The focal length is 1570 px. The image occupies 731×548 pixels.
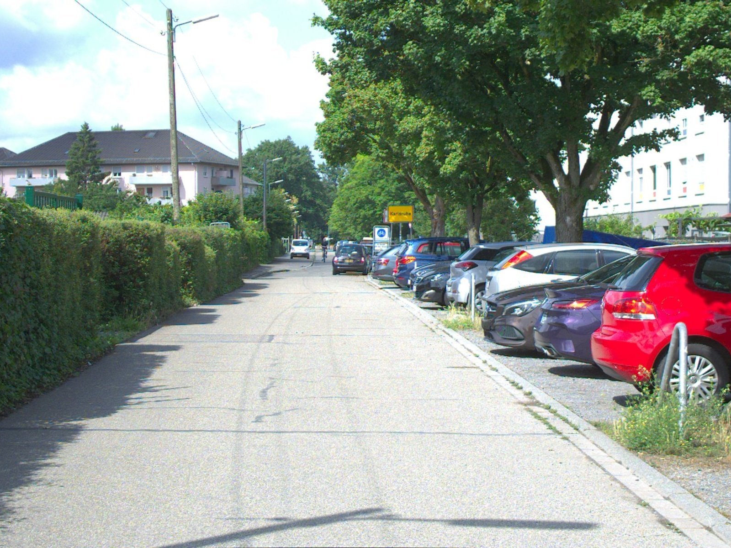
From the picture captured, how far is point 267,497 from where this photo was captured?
30.3ft

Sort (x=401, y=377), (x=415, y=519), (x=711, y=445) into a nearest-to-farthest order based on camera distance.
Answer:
(x=415, y=519) < (x=711, y=445) < (x=401, y=377)

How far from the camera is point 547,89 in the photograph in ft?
82.6

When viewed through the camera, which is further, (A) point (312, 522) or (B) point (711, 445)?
(B) point (711, 445)

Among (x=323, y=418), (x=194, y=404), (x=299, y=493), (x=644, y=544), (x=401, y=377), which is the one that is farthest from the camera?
(x=401, y=377)

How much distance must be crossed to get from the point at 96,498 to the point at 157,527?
1.01 meters

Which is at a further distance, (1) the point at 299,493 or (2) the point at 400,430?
(2) the point at 400,430

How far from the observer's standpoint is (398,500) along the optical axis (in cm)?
915

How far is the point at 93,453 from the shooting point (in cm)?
1089

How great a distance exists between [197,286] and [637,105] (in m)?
11.7

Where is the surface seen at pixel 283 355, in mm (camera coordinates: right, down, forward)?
(-1035, 1038, 19912)

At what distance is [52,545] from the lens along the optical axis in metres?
7.71

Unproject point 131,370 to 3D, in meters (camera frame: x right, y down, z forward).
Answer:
(-2.64, 1.08, 17.66)

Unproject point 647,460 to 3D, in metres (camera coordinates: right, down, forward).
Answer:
(1.94, 1.28, 10.84)

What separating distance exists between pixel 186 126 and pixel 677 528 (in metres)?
33.8

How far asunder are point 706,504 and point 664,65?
15.1m

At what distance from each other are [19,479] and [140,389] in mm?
5547

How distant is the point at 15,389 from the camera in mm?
13483

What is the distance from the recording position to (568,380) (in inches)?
673

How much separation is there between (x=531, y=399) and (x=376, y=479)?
5.21 m

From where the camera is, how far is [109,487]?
9.53 meters

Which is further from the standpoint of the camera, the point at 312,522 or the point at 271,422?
the point at 271,422

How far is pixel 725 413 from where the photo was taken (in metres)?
12.7
